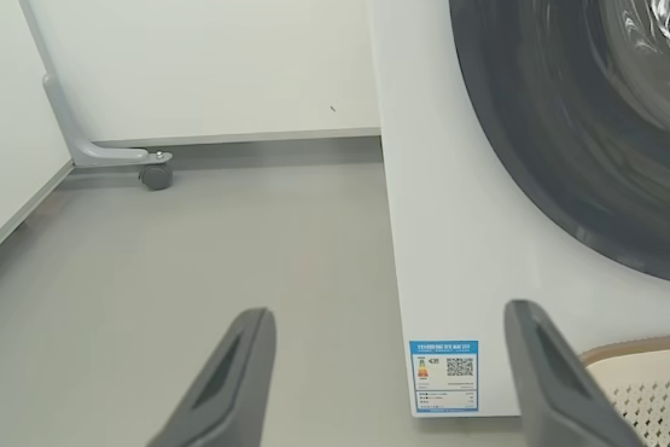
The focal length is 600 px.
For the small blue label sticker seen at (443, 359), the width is 6.2 centimeters.
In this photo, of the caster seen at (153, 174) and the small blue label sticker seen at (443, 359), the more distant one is the caster.
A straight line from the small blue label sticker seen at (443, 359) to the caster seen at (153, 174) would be 72.3 centimeters long.
